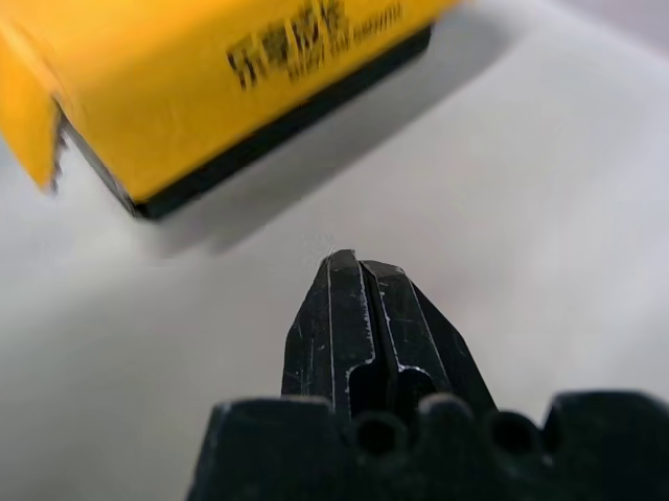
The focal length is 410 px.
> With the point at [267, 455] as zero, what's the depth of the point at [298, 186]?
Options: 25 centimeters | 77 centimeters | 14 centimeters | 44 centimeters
14 centimeters
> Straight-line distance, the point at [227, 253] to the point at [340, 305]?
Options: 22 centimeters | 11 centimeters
11 centimeters
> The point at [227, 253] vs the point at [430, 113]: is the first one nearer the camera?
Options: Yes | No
Yes
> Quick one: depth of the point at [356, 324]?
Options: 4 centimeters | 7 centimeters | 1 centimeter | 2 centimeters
7 centimeters
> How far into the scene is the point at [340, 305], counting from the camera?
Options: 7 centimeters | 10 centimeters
7 centimeters
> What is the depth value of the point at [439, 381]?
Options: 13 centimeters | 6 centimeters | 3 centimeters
6 centimeters
